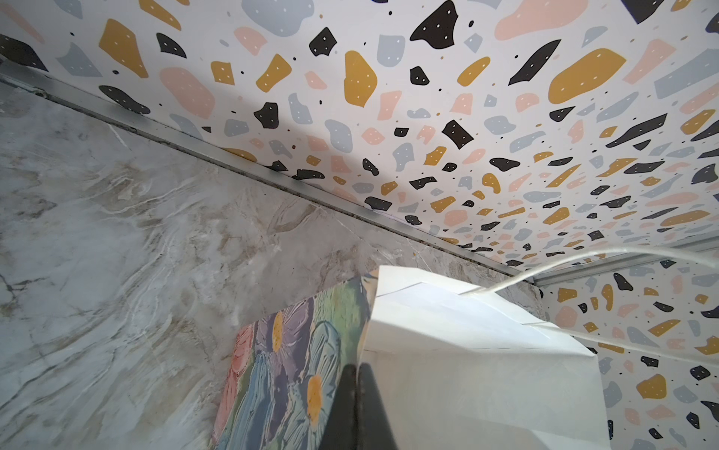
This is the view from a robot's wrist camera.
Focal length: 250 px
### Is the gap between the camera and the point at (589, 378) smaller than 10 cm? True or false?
false

